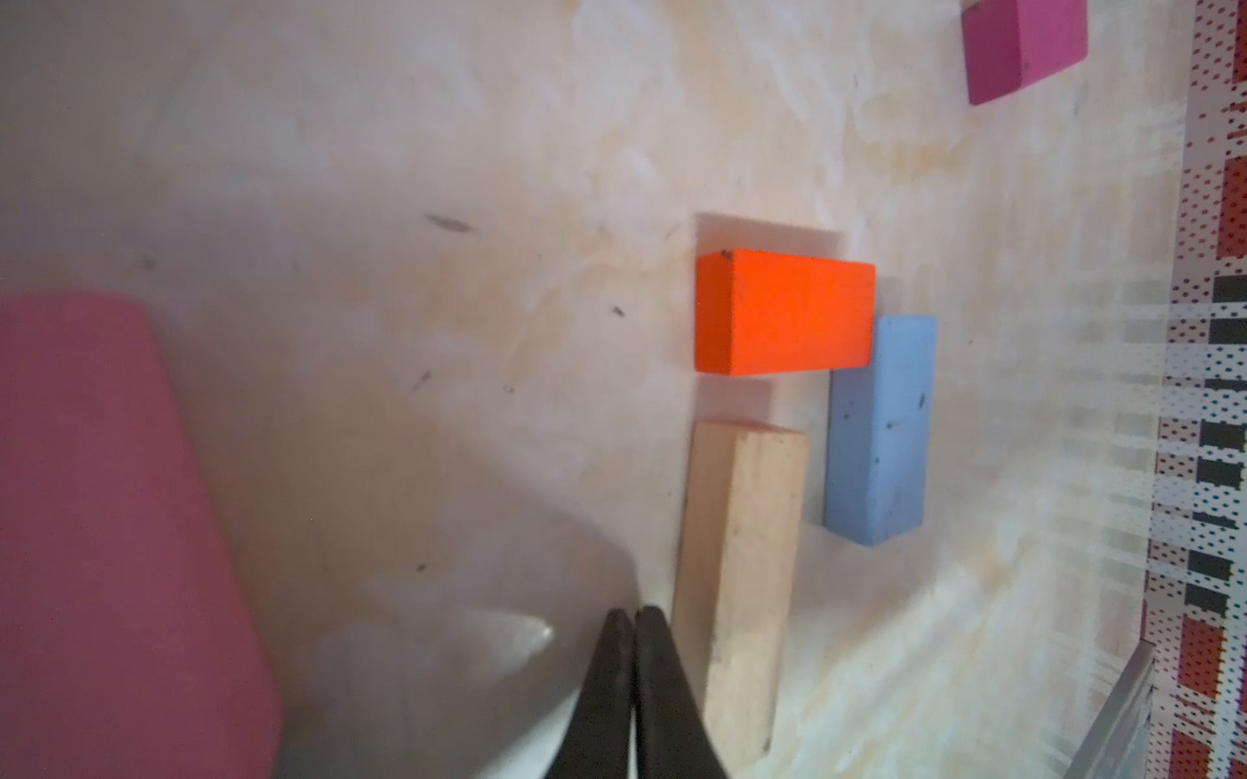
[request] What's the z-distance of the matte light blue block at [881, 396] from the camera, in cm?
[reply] 11.6 cm.
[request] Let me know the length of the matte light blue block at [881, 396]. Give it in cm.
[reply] 5.8 cm.
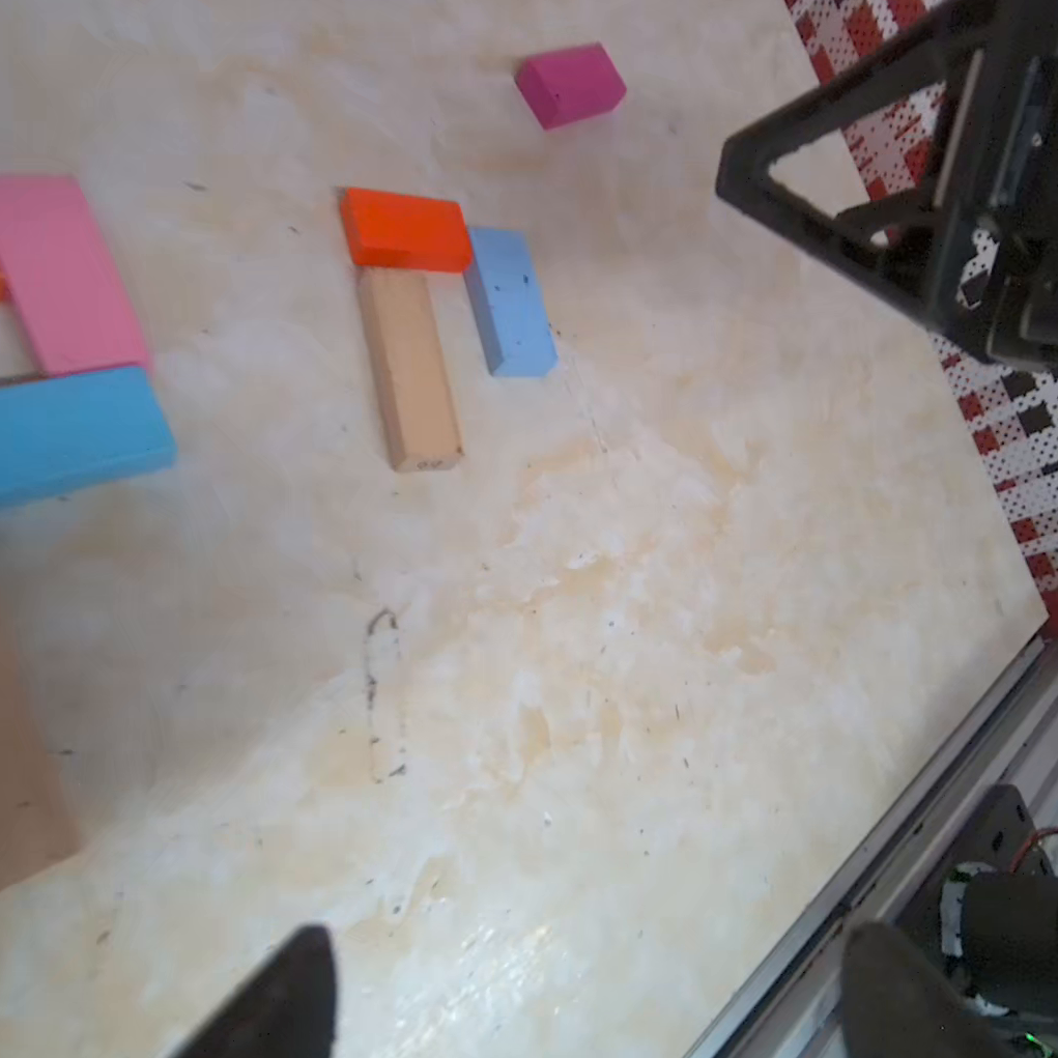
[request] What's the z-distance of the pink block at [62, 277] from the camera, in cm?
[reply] 21.2 cm.
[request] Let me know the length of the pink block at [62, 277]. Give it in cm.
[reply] 6.0 cm.
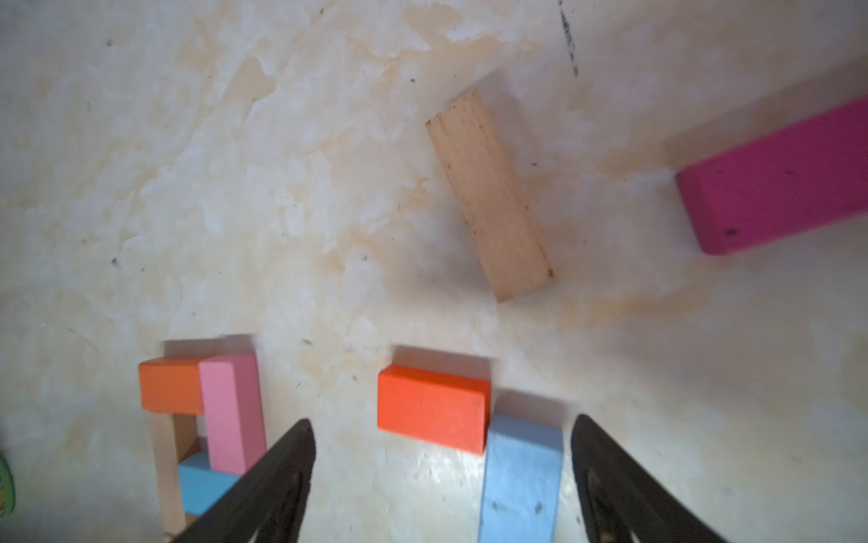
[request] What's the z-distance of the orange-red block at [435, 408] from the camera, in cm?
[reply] 13.0 cm.
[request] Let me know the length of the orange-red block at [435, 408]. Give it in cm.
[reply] 5.0 cm.
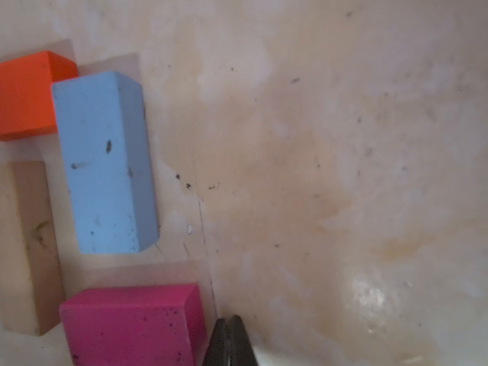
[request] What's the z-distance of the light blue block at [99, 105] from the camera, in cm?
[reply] 8.2 cm.
